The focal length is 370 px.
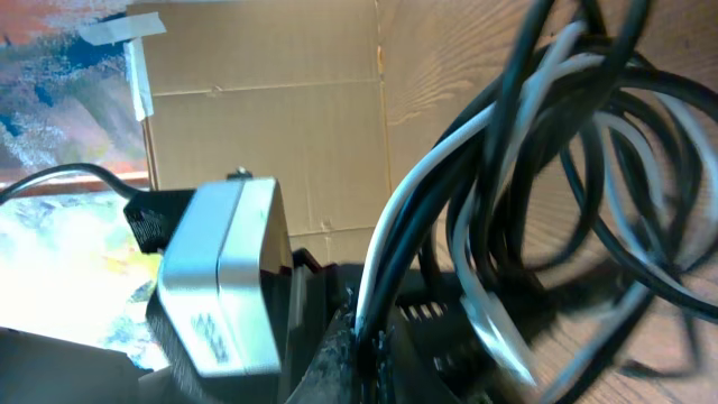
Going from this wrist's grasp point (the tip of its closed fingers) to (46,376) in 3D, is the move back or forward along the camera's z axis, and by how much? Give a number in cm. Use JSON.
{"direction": "forward", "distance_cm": 2.3}

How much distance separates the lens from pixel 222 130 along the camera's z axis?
0.892 m

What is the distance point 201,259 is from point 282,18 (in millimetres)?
934

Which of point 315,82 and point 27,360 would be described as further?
point 315,82

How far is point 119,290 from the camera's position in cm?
89.9

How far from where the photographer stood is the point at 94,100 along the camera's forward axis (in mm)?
852

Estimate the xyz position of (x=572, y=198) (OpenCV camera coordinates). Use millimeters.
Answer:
(176, -2, 293)

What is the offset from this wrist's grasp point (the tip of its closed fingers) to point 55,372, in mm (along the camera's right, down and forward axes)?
(-101, 23, 27)

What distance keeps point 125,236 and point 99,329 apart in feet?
0.812

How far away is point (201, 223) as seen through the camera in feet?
0.304

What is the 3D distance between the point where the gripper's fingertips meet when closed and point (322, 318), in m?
0.040

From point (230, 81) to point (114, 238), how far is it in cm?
47.8

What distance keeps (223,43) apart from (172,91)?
17.0cm

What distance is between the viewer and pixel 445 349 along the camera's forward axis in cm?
11.2

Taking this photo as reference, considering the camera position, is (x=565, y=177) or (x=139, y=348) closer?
(x=565, y=177)

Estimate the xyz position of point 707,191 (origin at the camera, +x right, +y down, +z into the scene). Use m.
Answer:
(0.190, -0.005, 0.195)

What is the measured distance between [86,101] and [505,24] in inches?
36.41

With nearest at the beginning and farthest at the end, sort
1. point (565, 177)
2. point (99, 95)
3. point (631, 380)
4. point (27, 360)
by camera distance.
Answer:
1. point (27, 360)
2. point (631, 380)
3. point (565, 177)
4. point (99, 95)

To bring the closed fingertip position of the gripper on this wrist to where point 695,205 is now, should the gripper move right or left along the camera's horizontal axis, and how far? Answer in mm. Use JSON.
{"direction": "right", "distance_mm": 189}

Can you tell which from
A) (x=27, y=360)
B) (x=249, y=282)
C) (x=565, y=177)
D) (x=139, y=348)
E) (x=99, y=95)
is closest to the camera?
(x=249, y=282)

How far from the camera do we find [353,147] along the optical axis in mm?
941

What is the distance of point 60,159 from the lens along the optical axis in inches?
33.54

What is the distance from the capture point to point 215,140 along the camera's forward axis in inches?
35.13

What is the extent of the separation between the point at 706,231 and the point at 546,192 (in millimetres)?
132

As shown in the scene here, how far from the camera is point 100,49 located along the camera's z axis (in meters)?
0.845

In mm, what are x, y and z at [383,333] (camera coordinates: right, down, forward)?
(6, 28, 77)

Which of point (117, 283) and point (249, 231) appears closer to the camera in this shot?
point (249, 231)
